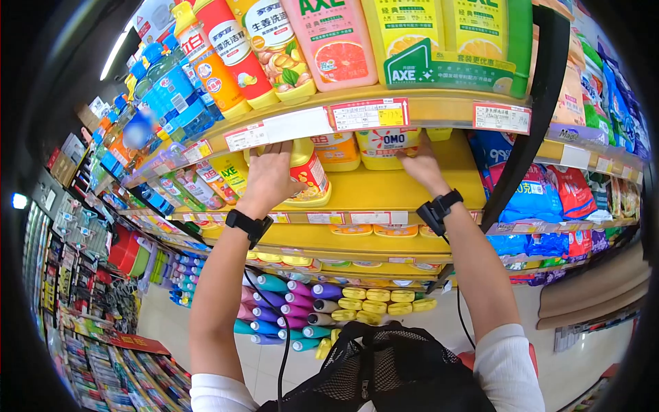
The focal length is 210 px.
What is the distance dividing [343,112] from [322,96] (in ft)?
0.133

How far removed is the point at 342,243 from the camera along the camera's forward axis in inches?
29.77

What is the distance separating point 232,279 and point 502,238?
763 mm

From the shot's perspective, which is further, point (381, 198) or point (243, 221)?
point (381, 198)

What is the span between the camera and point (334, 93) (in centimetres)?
23.8

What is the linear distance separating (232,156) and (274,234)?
16.34 inches

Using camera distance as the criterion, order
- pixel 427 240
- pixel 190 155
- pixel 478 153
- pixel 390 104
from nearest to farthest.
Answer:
pixel 390 104, pixel 190 155, pixel 478 153, pixel 427 240

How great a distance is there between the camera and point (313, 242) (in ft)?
2.524

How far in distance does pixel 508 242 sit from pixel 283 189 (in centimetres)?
72.2

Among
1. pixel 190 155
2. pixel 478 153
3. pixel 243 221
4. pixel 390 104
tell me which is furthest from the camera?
pixel 478 153

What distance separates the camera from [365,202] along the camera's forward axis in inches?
18.16

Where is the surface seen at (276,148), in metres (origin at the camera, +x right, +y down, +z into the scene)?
(-0.104, -0.112, 0.345)

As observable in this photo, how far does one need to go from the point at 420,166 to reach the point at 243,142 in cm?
30.1

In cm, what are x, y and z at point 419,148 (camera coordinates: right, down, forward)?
(16.5, -12.7, 38.1)

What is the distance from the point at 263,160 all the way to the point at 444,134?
0.450m

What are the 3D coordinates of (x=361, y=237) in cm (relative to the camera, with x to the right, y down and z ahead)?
(8.9, 8.8, 73.6)

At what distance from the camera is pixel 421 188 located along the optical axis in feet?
1.401

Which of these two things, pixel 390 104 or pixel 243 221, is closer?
pixel 390 104

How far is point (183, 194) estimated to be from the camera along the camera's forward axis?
54.5 centimetres

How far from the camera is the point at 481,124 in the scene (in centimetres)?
19.7

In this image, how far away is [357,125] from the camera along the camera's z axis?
0.248 meters

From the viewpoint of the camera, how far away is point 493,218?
1.224ft
